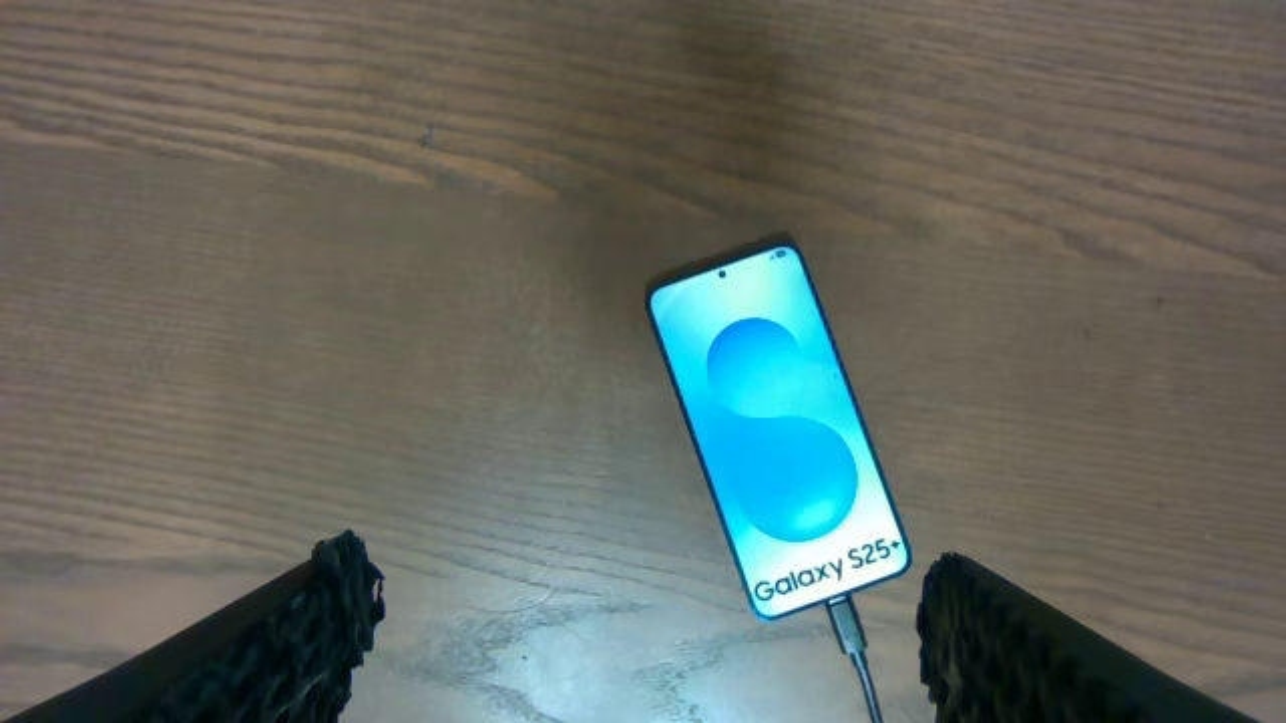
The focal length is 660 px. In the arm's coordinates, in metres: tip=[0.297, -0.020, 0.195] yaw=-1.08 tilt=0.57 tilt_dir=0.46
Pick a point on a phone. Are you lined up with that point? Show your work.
Phone: pixel (810, 521)
Going straight down, the gripper lands at: (636, 486)
Error right in the image ≈ 0.077 m
Error up in the image ≈ -0.014 m
Image right, in the arm's axes = (cos(yaw), sin(yaw)) = (cos(-1.08), sin(-1.08)) = (0.471, -0.882)
Image up, in the arm's axes = (-sin(yaw), cos(yaw)) = (0.882, 0.471)
Move = error right · image right + error up · image up = 0.077 · (0.471, -0.882) + (-0.014) · (0.882, 0.471) = (0.024, -0.075) m
Goal = tip + move = (0.297, -0.020) + (0.024, -0.075) = (0.321, -0.095) m
Distance to move = √(0.024² + (-0.075)²) = 0.079 m
Lined up (within 0.02 m)? 0.079 ≥ 0.02, so no
